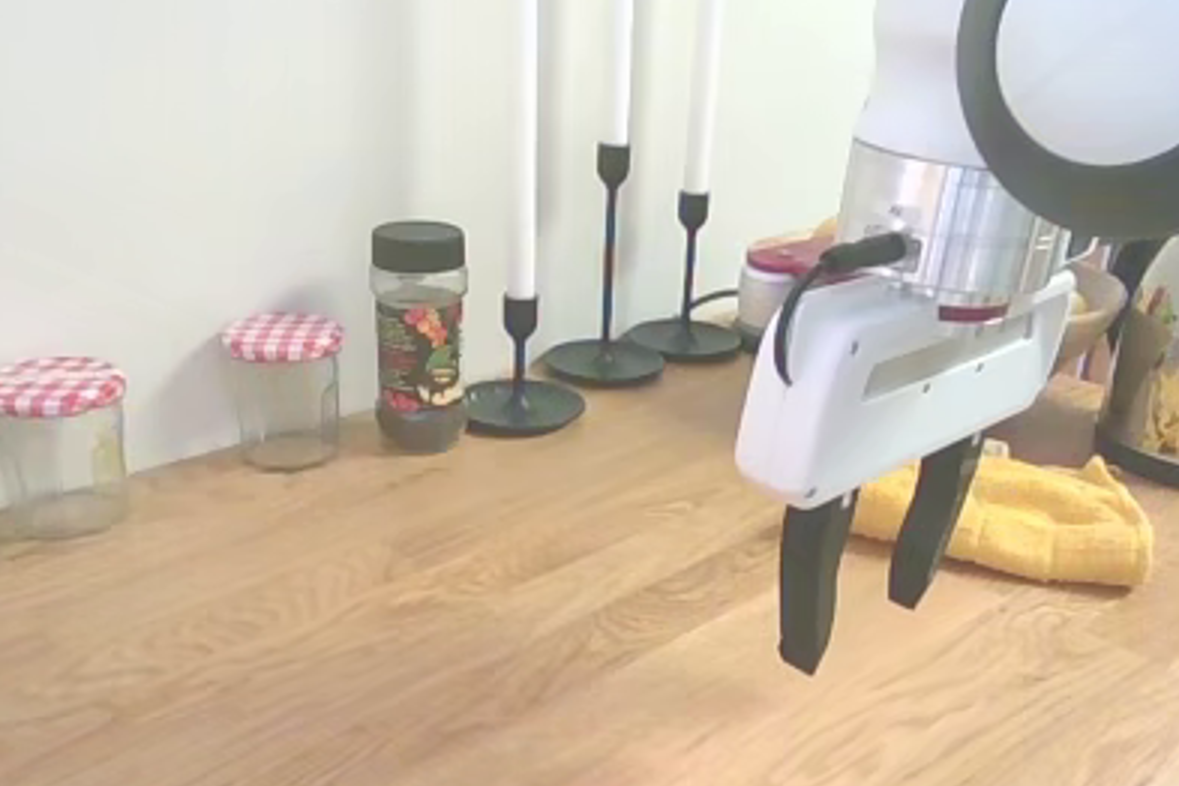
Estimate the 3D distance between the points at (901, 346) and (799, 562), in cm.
10.3
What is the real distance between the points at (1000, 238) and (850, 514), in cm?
12.3
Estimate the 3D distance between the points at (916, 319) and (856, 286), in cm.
3.0
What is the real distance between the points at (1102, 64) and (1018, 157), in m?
0.037
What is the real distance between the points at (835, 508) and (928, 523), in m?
0.109
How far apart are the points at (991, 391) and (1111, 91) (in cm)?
23.2
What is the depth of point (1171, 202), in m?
0.314
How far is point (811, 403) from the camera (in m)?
0.421
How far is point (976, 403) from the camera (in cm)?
51.3
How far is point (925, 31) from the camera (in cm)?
41.4
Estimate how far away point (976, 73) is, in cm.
33.6
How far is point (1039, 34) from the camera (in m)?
0.309
